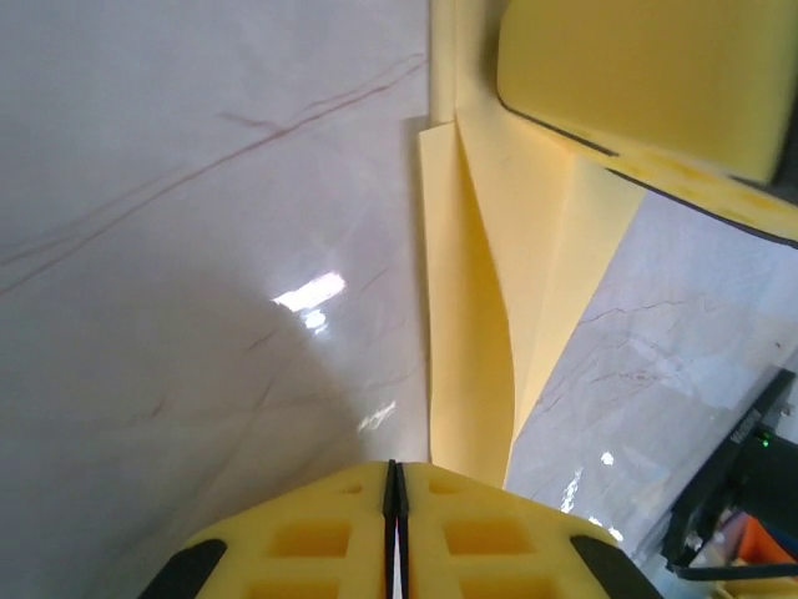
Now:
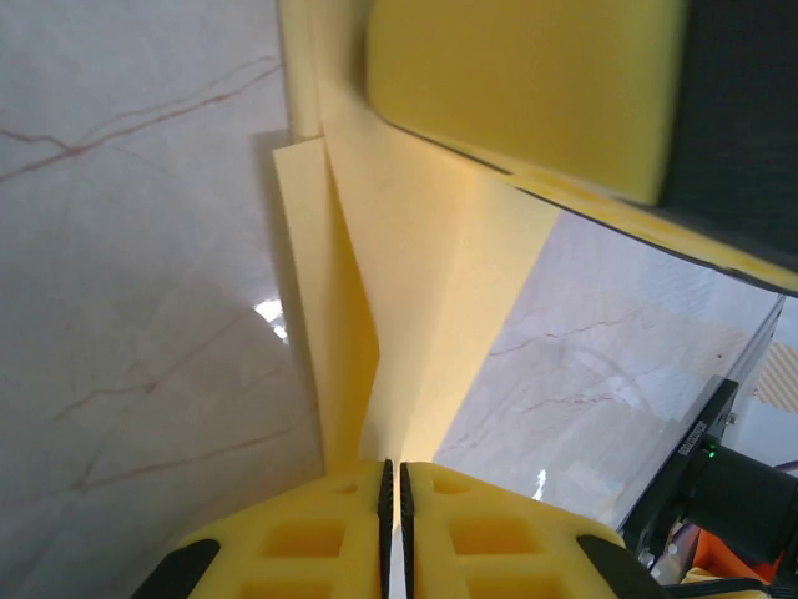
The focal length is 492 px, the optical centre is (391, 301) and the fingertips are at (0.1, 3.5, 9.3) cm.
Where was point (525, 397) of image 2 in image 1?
[594, 368]
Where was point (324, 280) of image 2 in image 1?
[445, 246]
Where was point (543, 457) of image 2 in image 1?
[605, 428]
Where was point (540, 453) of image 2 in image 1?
[603, 424]
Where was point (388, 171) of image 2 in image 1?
[503, 152]
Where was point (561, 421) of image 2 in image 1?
[624, 395]
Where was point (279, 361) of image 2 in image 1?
[405, 315]
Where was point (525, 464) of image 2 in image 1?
[589, 434]
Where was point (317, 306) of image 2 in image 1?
[437, 269]
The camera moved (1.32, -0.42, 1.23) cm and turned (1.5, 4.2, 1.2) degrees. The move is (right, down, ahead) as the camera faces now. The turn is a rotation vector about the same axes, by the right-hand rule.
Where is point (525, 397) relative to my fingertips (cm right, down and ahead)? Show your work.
Match in image 1: (594, 368)
Lens distortion: small
Corrected for the turn = (594, 368) rotated by (-1.5, -4.2, -1.2) degrees = (555, 375)
Disparity in x = 555 - 525 = 30 px
Pixels from centre = 555 - 391 = 164 px
Depth = (focal length * move right - pixels from centre * move ahead) / disparity = (492 * 1.32 - 164 * 1.23) / 30 = (649.44 - 201.72) / 30 = 447.72 / 30 = 14.9 cm
Right of the camera = (x - centre x) * depth / focal length = (525 - 391) * 14.9 / 492 = 4.1 cm
Down from the camera = (y - centre y) * depth / focal length = (397 - 301) * 14.9 / 492 = 2.9 cm
Offset = (right, down, depth) - fingertips = (4.1, 2.9, 14.9) - (0.1, 3.5, 9.3) = (4.0, -0.6, 5.6) cm
Between the fingers? no
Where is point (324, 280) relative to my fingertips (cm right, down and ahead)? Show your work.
Match in image 1: (445, 246)
Lens distortion: small
Corrected for the turn = (445, 246) rotated by (-1.5, -4.2, -1.2) degrees = (408, 259)
Disparity in x = 408 - 324 = 84 px
Pixels from centre = 408 - 391 = 17 px
Depth = (focal length * move right - pixels from centre * move ahead) / disparity = (492 * 1.32 - 17 * 1.23) / 84 = (649.44 - 20.91) / 84 = 628.53 / 84 = 7.5 cm
Right of the camera = (x - centre x) * depth / focal length = (324 - 391) * 7.5 / 492 = -1.0 cm
Down from the camera = (y - centre y) * depth / focal length = (280 - 301) * 7.5 / 492 = -0.3 cm
Offset = (right, down, depth) - fingertips = (-1.0, -0.3, 7.5) - (0.1, 3.5, 9.3) = (-1.1, -3.8, -1.8) cm
Between the fingers? no
